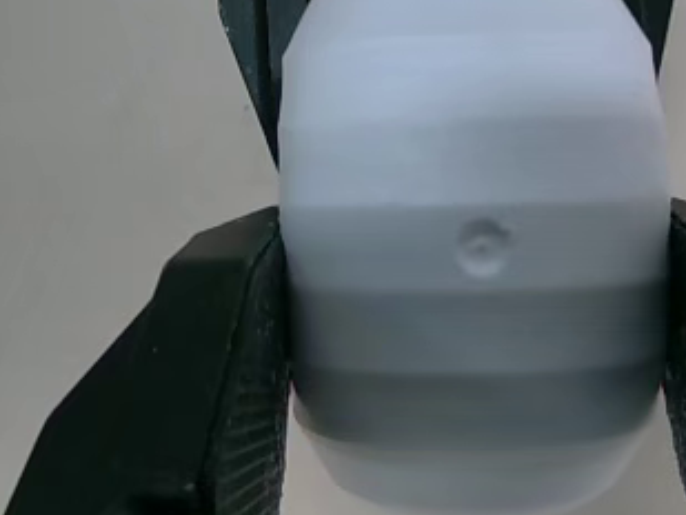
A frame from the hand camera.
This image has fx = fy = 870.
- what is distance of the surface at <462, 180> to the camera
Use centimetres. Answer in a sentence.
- The z-distance from the camera to the surface at <462, 180> is 8.1 cm.
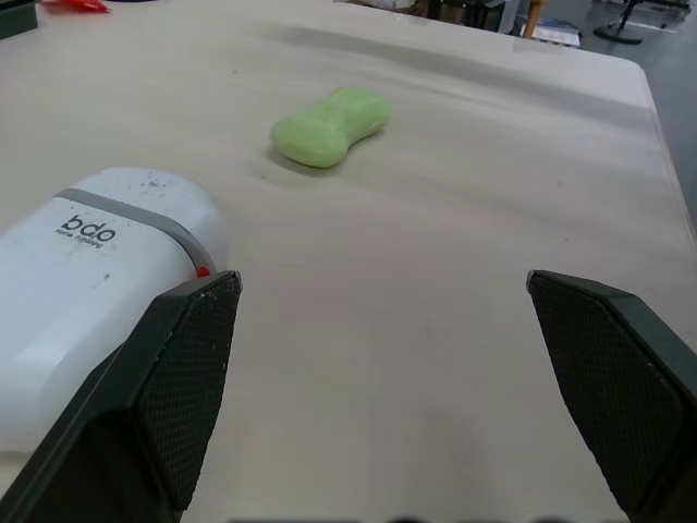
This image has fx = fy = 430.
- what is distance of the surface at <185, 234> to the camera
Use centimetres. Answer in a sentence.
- The z-distance from the camera to the surface at <185, 234> is 15.0 cm.
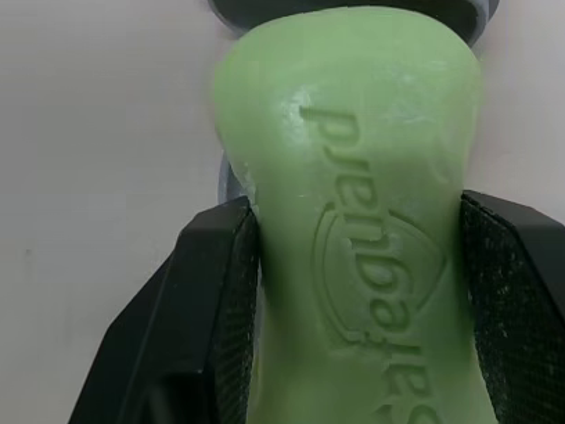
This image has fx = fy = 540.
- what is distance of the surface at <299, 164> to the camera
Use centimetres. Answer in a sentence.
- The z-distance from the camera to the surface at <299, 164> is 8.5 cm.
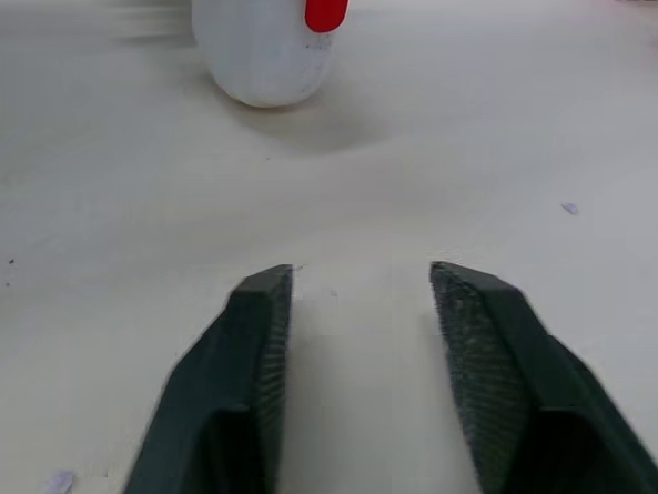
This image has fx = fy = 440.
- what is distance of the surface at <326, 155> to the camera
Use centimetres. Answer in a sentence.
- The z-distance from the camera to the surface at <326, 155> is 16.2 cm.
